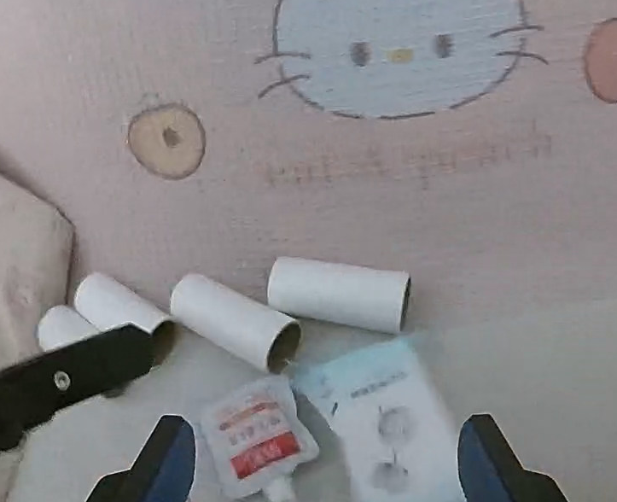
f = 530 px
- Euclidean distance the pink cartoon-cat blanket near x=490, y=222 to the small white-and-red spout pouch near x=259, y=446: 25.1 centimetres
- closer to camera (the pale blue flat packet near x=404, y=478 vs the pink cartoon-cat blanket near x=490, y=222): the pale blue flat packet
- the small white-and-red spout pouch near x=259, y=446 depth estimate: 35.8 centimetres
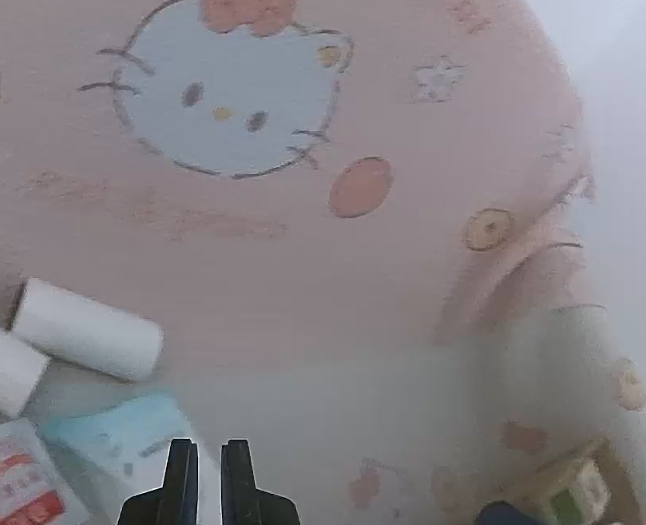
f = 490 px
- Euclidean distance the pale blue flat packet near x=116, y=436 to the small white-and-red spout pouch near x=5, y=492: 7.6 centimetres
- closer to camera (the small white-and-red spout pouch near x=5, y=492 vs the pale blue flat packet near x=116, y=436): the small white-and-red spout pouch
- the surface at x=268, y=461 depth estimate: 36.9 centimetres
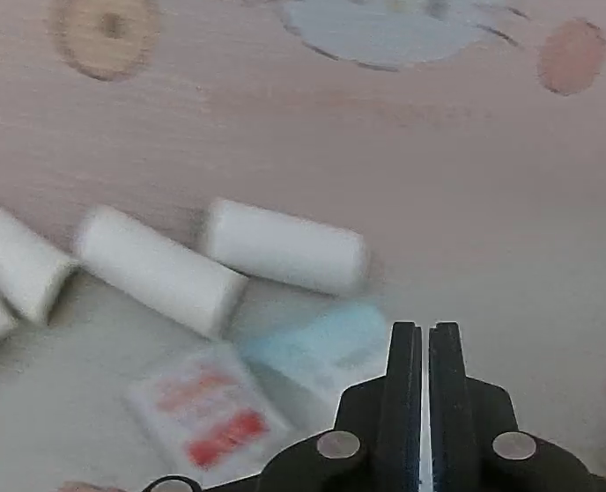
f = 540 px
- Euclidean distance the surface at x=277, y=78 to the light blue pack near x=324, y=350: 17.4 centimetres
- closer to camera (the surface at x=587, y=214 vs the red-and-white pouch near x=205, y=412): the red-and-white pouch near x=205, y=412
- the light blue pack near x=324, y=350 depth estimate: 31.0 centimetres
